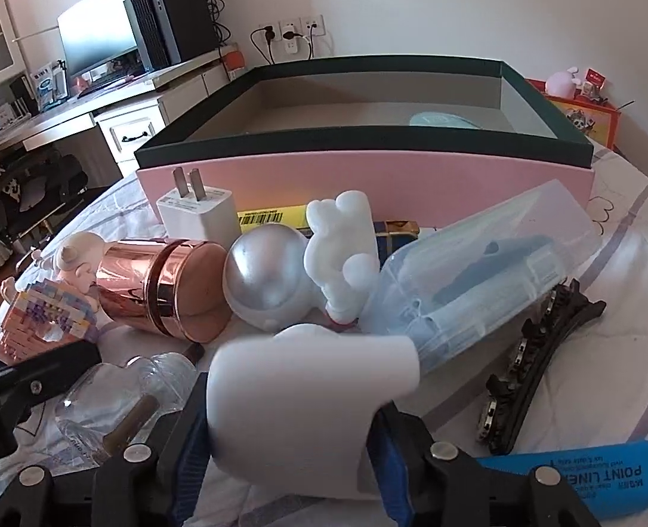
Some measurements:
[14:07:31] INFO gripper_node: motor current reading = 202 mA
> Estimate how far from the lens point <275, 515> is. (Unit: inches) Round it.
4
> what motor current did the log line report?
the log line reported a motor current of 202 mA.
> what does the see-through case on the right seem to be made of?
it looks like it's made of clear plastic.
> how far away is the dark screen @ <95, 33> from the camera in this shot
(Unit: inches) Round it.
46
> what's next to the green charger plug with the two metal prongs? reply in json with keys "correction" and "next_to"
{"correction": "the charger plug is white, not green", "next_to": "a shiny copper-coloured container"}
> Give me the range from the camera to the white desk @ <127, 123>. (Unit: inches) Round it.
40
> Distance between the silver ball @ <271, 272> and the black hair clip @ <527, 361> please
(Unit: inches) Round it.
4
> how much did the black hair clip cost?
i can't tell what the hair clip cost from a photo.
